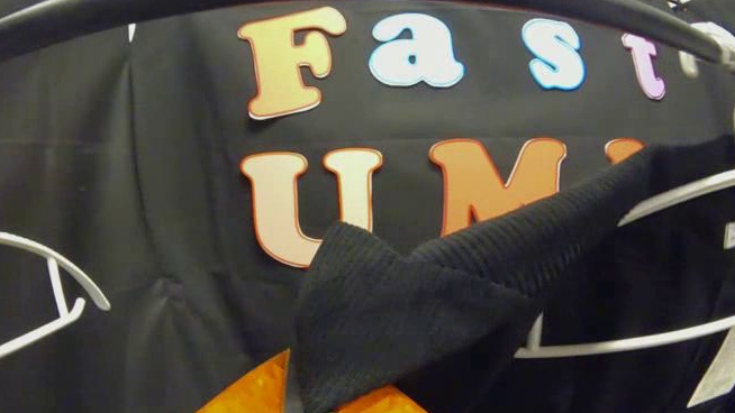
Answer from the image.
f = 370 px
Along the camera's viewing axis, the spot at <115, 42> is six hundred sixty-nine millimetres out.
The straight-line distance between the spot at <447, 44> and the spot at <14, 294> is one thousand fifty-eight millimetres.
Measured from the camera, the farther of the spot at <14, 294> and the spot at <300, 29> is the spot at <300, 29>.
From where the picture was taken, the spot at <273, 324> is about eight hundred millimetres away.
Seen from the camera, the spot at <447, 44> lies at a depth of seven hundred seventy-nine millimetres.
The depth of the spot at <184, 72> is seven hundred seventy-four millimetres.
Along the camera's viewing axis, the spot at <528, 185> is seven hundred fifty-three millimetres out.
